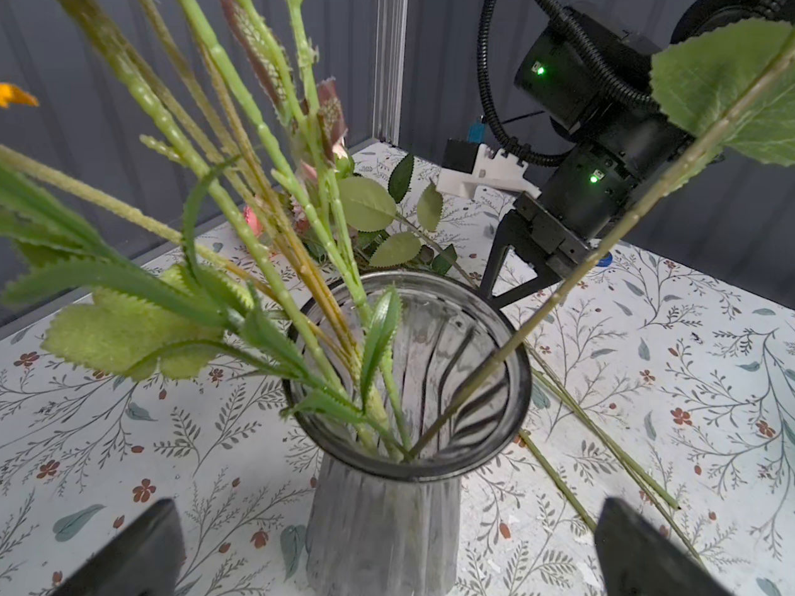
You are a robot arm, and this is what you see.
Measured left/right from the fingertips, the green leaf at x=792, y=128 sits 13.0 cm to the right.
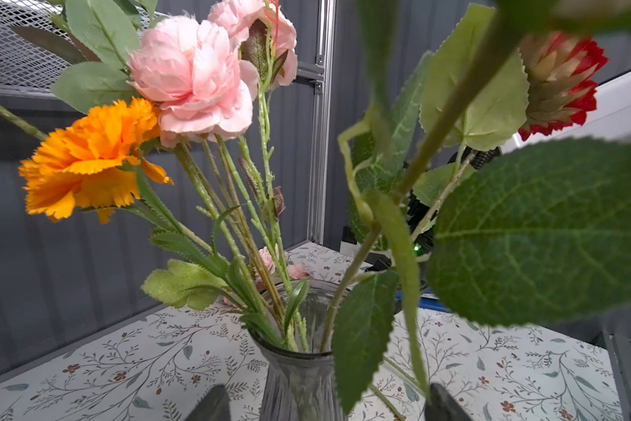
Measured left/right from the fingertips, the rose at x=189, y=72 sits 7.3 cm to the left.
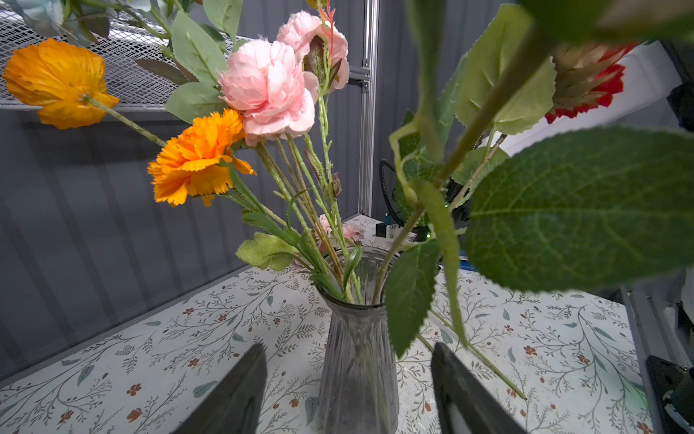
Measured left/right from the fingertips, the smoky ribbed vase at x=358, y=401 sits 1.2 cm to the right.
